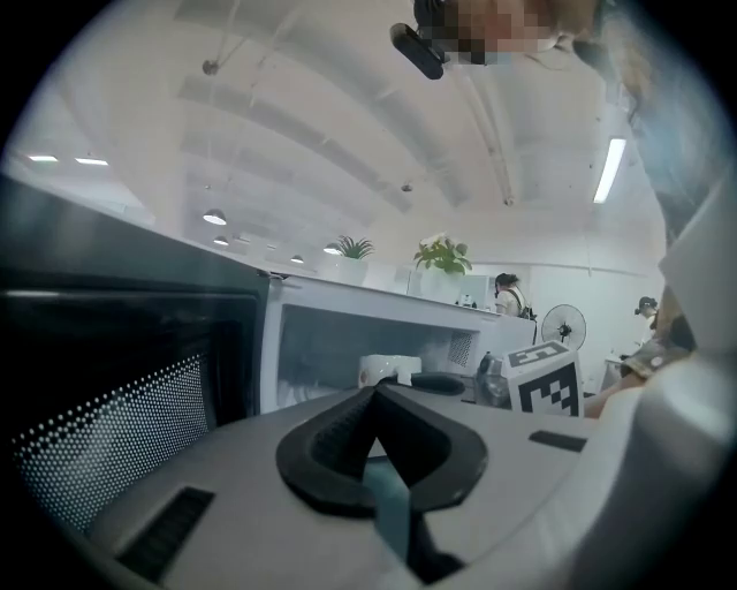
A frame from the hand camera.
Find the distance between the spot at (x=303, y=173) and the camera. (in m) Digits only.
3.2
How far apart, point to point, are the spot at (x=303, y=173) and the spot at (x=299, y=264) in m? Digits only.
3.1
Please identify which of the spot at (x=286, y=233) and the spot at (x=471, y=175) is nearest the camera.
spot at (x=471, y=175)
Compute the depth of the spot at (x=299, y=264) in camera coordinates. (in m) Digits only.
5.7
How far is the spot at (x=498, y=225) from me, looking through this camera in m? Digits only.
2.9
Give the depth of the spot at (x=457, y=188) relative to the camera. (in m) Digits only.
2.9
